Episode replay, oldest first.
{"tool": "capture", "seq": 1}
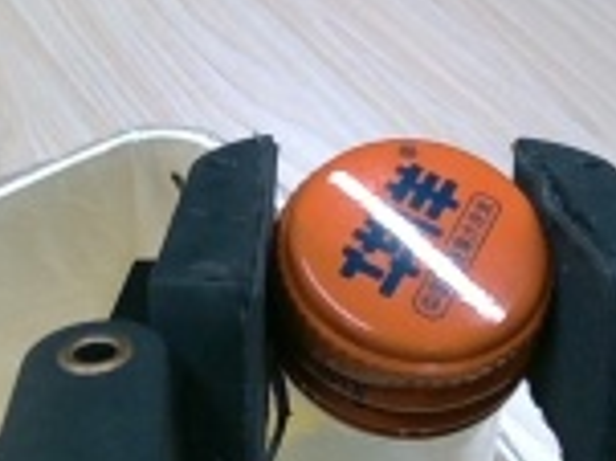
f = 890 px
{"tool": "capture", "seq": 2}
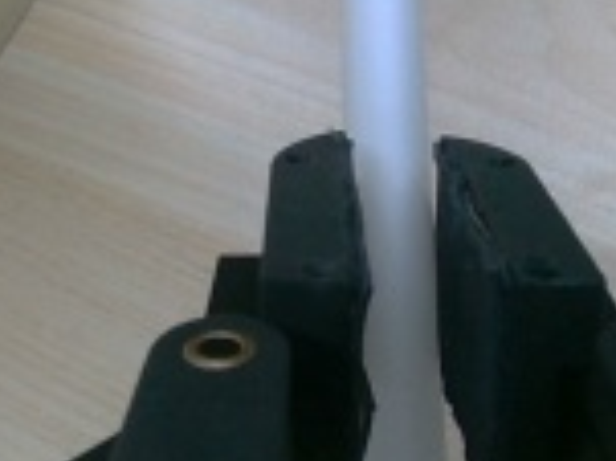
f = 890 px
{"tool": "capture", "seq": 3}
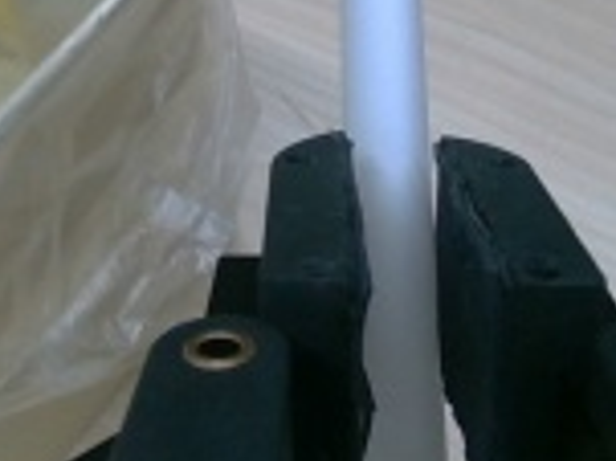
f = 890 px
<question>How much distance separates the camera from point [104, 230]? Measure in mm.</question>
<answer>Approx. 213 millimetres</answer>
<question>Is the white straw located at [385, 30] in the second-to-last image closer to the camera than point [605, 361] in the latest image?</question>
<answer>No</answer>
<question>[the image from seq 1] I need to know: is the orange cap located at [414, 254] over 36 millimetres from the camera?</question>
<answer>Yes</answer>
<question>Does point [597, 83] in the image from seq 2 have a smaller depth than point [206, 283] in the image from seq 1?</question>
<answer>No</answer>
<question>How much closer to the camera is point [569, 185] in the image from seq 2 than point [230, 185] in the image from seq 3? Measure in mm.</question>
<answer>71 millimetres</answer>
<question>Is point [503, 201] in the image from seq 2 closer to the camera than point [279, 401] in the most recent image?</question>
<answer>No</answer>
